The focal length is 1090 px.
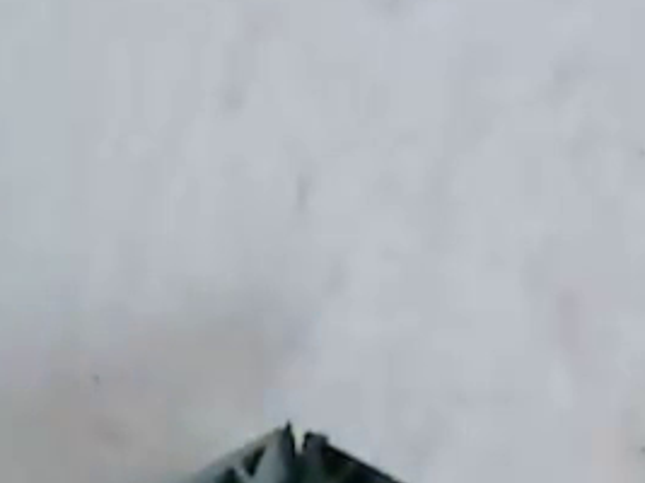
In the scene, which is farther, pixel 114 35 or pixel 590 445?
pixel 114 35

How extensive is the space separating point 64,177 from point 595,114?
0.268 ft

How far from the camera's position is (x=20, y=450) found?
153mm

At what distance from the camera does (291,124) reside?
6.61 inches

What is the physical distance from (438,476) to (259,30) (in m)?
0.07

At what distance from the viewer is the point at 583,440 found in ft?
0.50

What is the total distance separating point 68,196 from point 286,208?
3.3 centimetres

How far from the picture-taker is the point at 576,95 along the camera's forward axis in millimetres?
169

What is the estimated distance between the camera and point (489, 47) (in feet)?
0.56

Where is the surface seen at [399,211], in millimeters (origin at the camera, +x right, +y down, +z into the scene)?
(12, -5, 163)

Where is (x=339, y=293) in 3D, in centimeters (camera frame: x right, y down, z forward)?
(0.2, 0.8, 16.0)

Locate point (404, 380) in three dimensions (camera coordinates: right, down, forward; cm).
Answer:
(1.2, 2.0, 15.6)

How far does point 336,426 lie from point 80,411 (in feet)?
0.12

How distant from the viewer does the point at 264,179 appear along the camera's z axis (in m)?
0.17

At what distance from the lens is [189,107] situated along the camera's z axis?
16.9 cm

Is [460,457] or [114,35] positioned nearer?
[460,457]

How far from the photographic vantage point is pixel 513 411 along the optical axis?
154 mm

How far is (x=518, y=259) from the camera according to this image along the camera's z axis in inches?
6.33

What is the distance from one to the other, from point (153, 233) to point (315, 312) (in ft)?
0.09
